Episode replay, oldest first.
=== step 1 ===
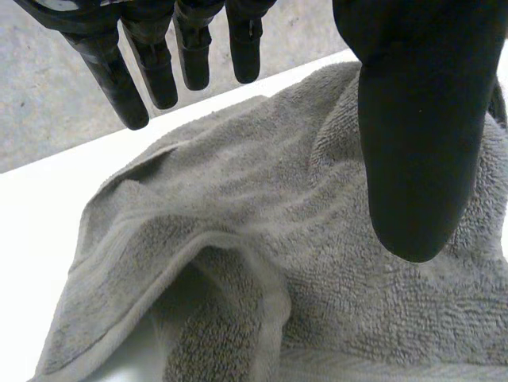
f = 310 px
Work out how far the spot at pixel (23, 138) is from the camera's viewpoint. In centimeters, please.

Approx. 56.6 cm.

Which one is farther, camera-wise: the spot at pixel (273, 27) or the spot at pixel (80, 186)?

The spot at pixel (273, 27).

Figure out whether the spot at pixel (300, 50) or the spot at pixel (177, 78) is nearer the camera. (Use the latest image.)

The spot at pixel (177, 78).

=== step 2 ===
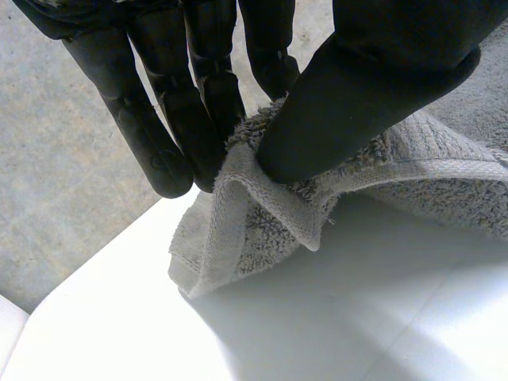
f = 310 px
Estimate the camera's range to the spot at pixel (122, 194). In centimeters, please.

Approx. 59.2 cm.

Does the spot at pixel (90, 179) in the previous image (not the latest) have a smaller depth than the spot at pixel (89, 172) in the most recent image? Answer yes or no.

Yes.

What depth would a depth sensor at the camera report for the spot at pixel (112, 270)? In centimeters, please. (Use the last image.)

Approx. 47.8 cm.

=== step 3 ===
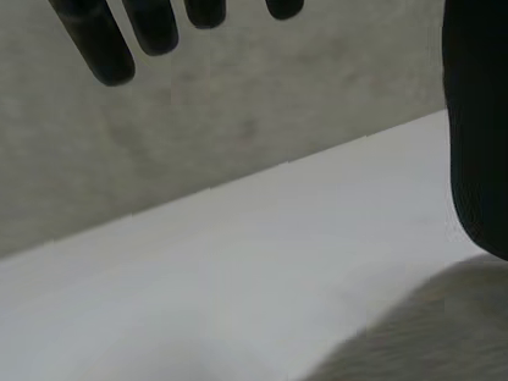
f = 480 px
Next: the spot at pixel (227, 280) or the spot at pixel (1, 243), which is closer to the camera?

The spot at pixel (227, 280).

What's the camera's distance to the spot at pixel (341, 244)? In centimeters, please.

Approx. 43.4 cm.

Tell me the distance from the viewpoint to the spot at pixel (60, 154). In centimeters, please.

Approx. 63.4 cm.

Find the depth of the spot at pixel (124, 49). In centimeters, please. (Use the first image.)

Approx. 60.1 cm.

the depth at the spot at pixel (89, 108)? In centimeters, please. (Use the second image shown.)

Approx. 54.4 cm.

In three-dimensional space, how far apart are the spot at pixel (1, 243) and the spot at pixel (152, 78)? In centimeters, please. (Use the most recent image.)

Approx. 28.4 cm.

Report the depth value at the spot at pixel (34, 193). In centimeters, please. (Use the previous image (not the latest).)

Approx. 53.2 cm.

